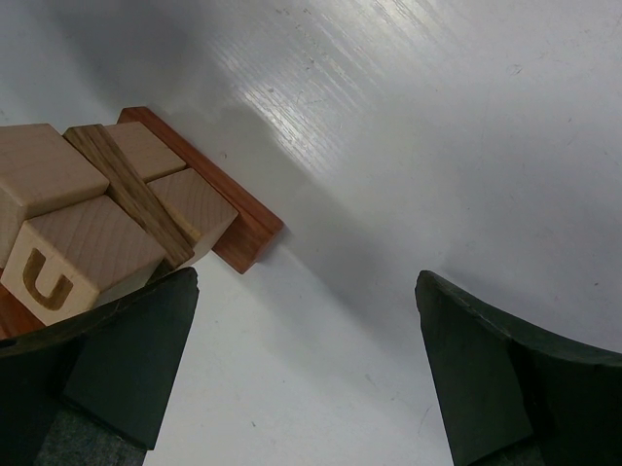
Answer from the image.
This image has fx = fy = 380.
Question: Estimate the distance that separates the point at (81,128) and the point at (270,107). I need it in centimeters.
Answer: 7.2

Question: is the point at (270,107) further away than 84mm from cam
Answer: yes

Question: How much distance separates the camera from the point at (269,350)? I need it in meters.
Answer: 0.215

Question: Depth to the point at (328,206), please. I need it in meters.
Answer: 0.172

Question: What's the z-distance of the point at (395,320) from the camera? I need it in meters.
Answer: 0.181

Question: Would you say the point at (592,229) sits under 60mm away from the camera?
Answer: no

